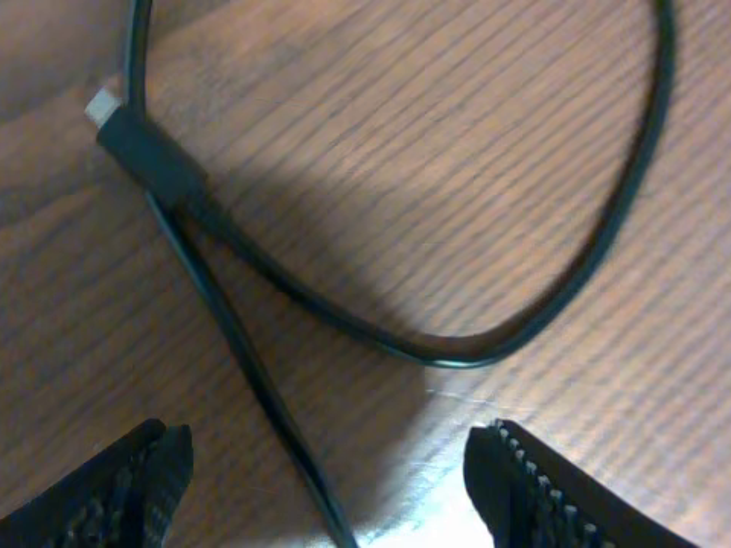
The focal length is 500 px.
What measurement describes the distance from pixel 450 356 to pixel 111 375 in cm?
7.6

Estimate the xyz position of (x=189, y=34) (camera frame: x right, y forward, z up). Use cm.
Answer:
(-4.1, 11.2, 5.6)

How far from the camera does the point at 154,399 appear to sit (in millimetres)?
104

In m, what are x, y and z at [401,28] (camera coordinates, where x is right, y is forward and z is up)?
(0.009, 0.123, 0.061)

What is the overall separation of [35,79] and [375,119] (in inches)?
3.04

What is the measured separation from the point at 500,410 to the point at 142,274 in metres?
0.089

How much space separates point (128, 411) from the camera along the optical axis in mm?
103

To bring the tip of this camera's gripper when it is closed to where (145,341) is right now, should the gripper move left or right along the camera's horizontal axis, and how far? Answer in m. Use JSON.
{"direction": "left", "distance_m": 0.040}

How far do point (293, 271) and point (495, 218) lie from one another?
0.170 ft

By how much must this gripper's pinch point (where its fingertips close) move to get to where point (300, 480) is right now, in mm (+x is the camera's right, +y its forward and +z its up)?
(-7, 15, -12)

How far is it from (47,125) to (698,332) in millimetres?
167

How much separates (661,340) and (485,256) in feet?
0.172

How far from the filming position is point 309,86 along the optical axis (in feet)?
0.384

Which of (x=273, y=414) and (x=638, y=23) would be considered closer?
(x=273, y=414)

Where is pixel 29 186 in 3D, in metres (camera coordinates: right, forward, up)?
(-0.073, 0.102, 0.019)

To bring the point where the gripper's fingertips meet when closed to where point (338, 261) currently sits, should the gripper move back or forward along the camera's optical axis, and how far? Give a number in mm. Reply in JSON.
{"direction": "forward", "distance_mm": 21}

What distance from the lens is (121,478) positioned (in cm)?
7.3

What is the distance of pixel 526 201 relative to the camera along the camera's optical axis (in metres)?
0.127

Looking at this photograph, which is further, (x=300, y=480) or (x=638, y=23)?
(x=638, y=23)

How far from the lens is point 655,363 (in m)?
0.131

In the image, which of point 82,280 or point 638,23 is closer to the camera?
point 82,280

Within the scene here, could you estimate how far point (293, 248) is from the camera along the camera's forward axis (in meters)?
0.113

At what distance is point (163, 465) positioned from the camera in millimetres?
91

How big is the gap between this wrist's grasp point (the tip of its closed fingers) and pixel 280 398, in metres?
0.020

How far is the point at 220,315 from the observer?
10.7 centimetres
